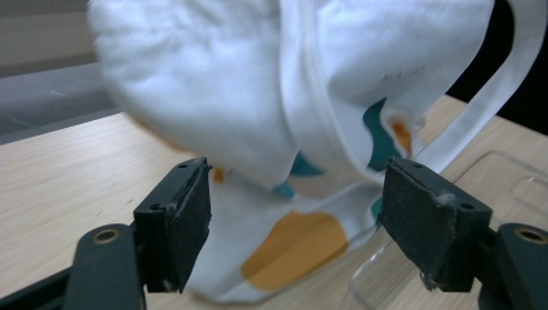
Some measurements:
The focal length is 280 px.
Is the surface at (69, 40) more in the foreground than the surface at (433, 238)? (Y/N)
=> N
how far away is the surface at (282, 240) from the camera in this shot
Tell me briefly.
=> It's roughly 0.253 meters from the lens.
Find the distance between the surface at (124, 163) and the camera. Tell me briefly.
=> The depth is 0.375 meters.
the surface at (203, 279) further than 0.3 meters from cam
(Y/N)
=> N
